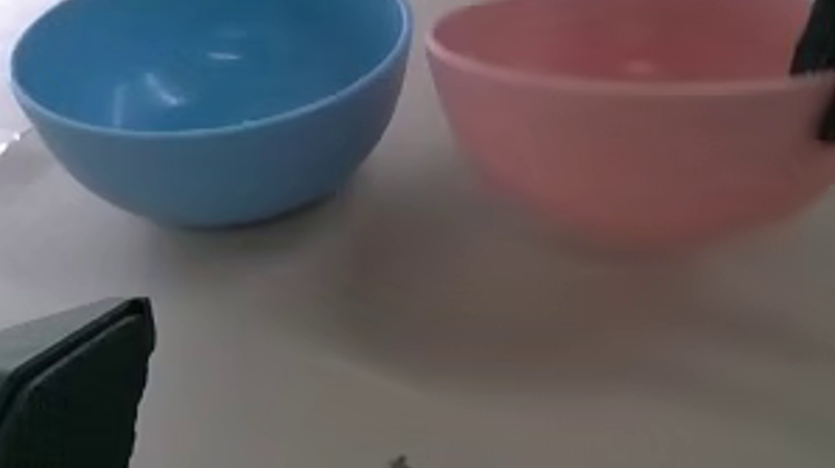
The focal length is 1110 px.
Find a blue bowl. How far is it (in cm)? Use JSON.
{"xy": [211, 91], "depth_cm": 39.9}
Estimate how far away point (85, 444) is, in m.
0.082
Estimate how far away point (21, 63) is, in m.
0.353
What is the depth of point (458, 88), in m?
0.311
